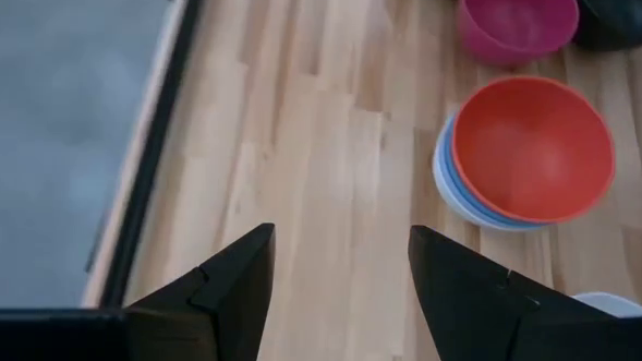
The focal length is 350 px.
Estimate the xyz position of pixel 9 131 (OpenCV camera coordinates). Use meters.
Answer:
(-1.228, -0.193, 1.358)

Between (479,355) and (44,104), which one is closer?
(479,355)

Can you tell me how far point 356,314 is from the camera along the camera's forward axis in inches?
15.80

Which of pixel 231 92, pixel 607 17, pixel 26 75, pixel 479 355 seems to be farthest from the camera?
pixel 26 75

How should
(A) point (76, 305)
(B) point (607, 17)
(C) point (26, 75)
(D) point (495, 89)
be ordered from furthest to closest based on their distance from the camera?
(C) point (26, 75) → (A) point (76, 305) → (B) point (607, 17) → (D) point (495, 89)

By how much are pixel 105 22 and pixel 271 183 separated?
1568mm

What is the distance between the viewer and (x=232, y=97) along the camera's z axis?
1.567ft

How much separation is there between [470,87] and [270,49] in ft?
0.947

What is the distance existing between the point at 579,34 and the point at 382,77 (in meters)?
0.284

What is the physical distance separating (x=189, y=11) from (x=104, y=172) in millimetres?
1047

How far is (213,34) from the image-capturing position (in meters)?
0.508

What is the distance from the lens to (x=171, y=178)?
0.439m

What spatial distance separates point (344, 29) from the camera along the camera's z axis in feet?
1.708

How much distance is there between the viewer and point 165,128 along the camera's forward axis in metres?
0.454

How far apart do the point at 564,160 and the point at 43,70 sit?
183.3 centimetres

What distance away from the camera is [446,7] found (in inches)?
21.39

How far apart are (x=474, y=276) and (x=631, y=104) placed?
61.1 cm

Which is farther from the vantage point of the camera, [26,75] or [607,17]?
[26,75]

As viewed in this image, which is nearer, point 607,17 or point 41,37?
point 607,17

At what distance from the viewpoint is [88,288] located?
0.388 meters

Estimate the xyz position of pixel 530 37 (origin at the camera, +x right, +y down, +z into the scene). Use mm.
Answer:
(294, -201, 495)

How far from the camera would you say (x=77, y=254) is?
4.007ft

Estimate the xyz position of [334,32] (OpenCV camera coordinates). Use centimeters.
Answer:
(1.9, -21.8, 51.8)
